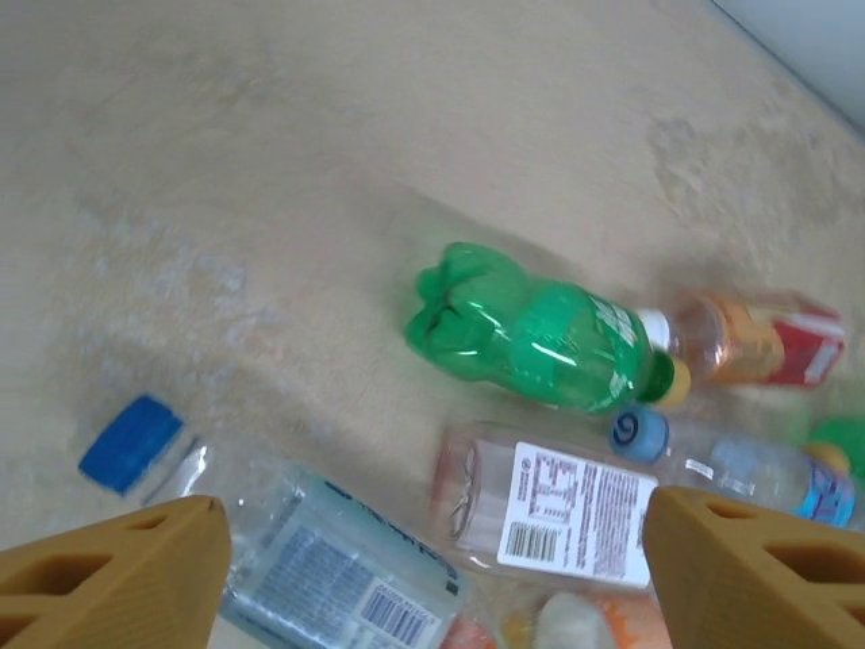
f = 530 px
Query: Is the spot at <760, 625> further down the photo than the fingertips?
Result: Yes.
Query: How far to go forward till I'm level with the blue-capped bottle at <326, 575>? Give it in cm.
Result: About 5.4 centimeters along the axis.
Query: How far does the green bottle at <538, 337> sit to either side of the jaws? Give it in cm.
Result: Close to 4.8 centimeters right.
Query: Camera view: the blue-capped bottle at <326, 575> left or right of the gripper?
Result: That's left.
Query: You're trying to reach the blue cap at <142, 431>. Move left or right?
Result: Going by the photo, left.
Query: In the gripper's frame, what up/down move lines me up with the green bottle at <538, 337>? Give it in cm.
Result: It's 3.7 centimeters down.
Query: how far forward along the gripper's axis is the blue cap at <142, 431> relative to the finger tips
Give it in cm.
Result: Around 7.0 centimeters forward.
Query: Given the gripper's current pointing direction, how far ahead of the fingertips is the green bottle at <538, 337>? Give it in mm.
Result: Approximately 138 millimeters.
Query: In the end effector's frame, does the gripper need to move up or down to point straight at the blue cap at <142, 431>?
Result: Move down.
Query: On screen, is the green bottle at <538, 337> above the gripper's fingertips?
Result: Yes.
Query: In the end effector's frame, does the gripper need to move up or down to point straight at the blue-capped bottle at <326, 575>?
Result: Shift down.
